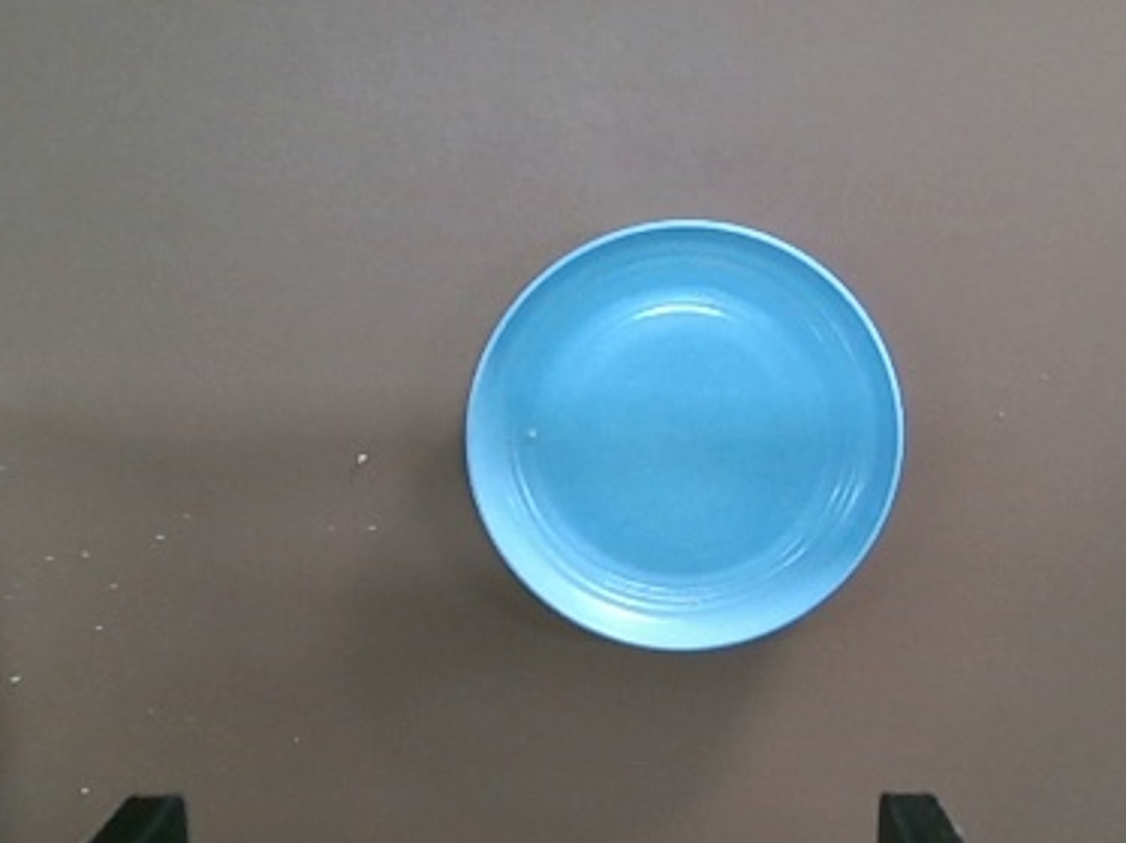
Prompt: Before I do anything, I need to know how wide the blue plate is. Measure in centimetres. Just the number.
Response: 19.7

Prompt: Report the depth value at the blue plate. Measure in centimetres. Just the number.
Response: 54.6

